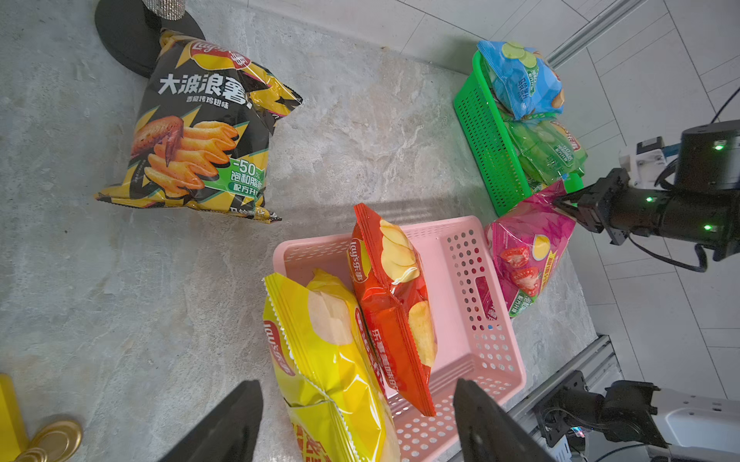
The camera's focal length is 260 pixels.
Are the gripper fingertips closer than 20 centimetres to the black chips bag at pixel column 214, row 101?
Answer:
No
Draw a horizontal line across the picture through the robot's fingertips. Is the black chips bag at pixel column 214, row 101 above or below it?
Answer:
Above
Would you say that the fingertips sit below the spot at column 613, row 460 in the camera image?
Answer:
No
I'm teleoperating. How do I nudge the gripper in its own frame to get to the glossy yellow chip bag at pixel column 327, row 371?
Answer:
Left by 2.0 centimetres, down by 5.0 centimetres, forward by 4.6 centimetres
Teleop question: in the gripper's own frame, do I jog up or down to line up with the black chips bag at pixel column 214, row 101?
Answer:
Up
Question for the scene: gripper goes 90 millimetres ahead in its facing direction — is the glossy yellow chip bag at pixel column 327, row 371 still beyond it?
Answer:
No
